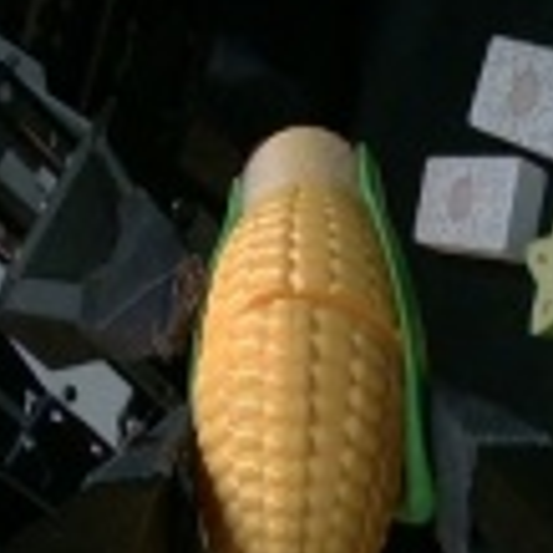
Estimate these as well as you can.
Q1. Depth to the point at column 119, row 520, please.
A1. Approx. 3.9in

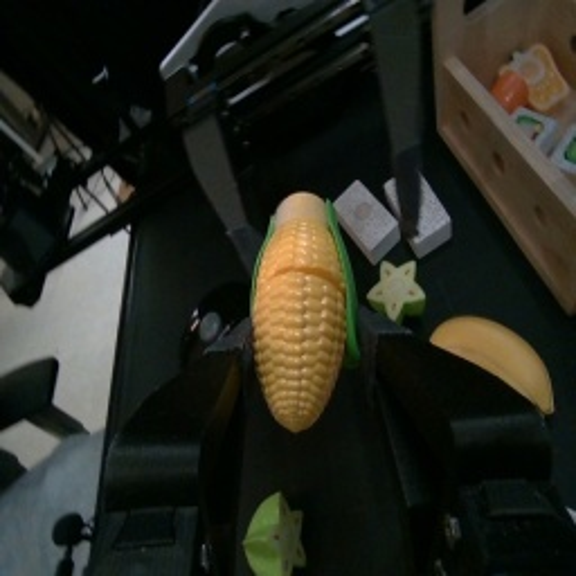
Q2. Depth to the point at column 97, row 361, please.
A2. Approx. 66.2in

